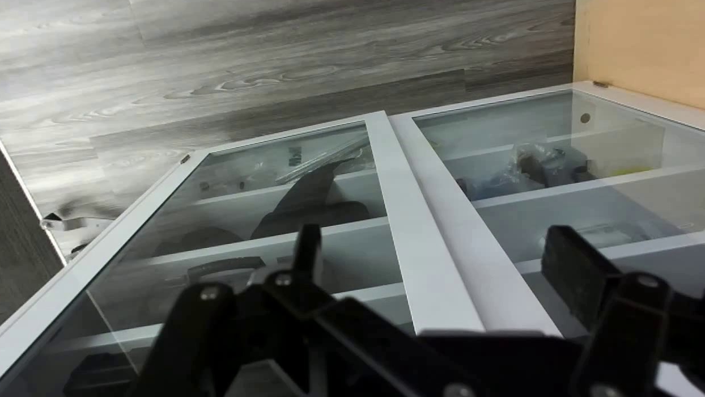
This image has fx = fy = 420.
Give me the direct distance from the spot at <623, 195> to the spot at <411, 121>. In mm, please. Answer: Around 546 millimeters.
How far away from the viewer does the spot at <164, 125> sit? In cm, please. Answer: The camera is 133.4 centimeters from the spot at <164, 125>.
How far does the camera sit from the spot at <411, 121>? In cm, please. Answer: I'd say 112.5 centimeters.
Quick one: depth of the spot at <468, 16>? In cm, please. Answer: 122.7 centimeters, roughly.
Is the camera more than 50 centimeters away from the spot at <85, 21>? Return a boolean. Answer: true
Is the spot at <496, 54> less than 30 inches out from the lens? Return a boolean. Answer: false
